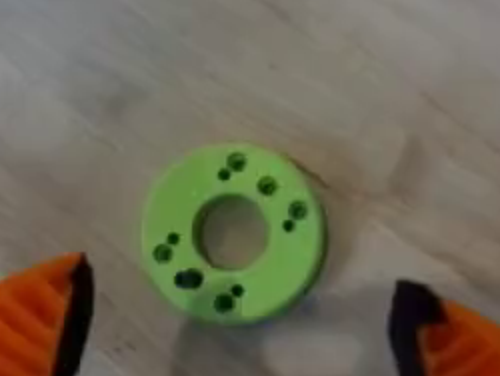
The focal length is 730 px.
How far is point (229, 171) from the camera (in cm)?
35.3
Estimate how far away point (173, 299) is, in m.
0.35
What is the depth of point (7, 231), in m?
0.38
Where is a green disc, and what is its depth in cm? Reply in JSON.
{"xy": [221, 297], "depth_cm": 35.2}
